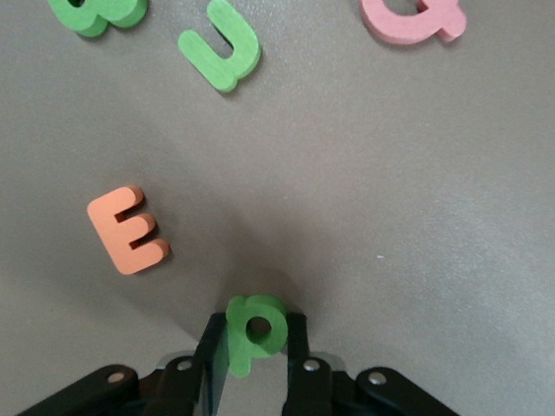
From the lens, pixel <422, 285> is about 15.2 centimetres away.
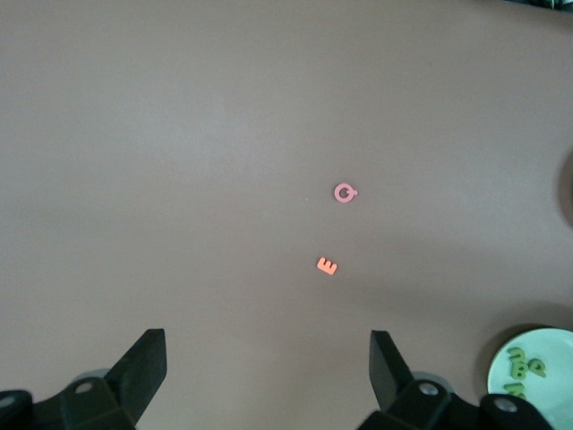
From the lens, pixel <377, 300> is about 62.3 centimetres away.
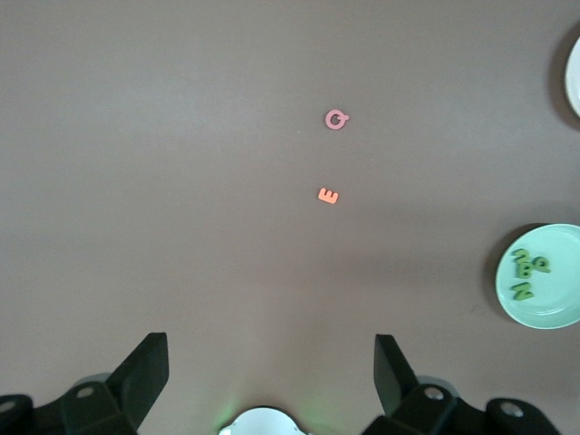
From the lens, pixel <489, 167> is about 61.7 centimetres away.
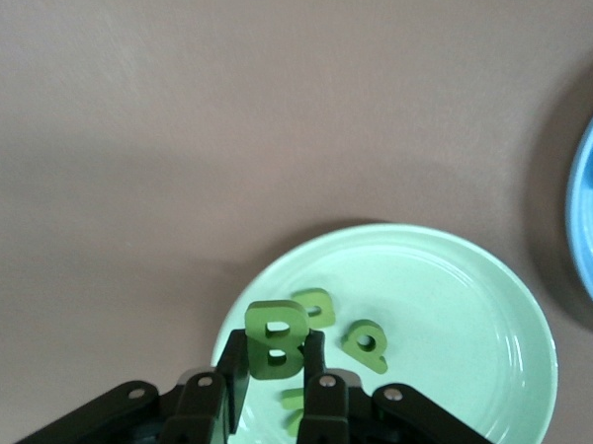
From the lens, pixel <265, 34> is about 21.1 centimetres away.
